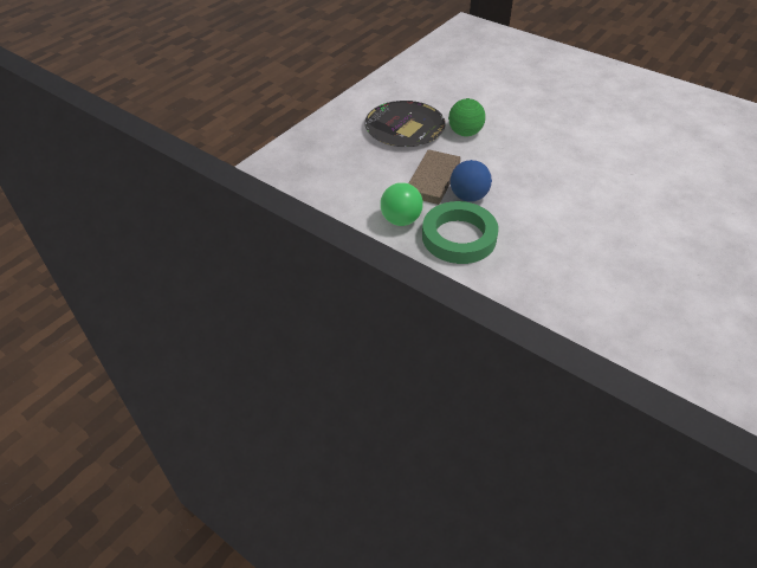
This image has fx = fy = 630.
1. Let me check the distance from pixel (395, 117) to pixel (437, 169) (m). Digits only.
0.19
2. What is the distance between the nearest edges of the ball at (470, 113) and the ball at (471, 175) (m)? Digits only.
0.12
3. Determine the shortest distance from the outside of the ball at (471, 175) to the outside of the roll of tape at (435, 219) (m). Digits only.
0.01
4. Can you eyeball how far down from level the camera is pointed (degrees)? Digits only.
48
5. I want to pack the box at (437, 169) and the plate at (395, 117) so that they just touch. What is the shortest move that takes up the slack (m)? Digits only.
0.02
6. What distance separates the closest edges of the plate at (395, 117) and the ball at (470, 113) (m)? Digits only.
0.01
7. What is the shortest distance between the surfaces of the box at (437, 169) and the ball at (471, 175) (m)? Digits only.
0.01
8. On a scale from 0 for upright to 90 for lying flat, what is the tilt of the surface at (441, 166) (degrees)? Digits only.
90
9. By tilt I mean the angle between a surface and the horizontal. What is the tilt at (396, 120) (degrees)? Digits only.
0
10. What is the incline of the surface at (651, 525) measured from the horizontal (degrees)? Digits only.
90
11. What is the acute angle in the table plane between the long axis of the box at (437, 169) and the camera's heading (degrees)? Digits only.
22
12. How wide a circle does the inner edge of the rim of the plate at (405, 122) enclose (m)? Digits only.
0.14
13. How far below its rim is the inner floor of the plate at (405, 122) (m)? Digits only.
0.01
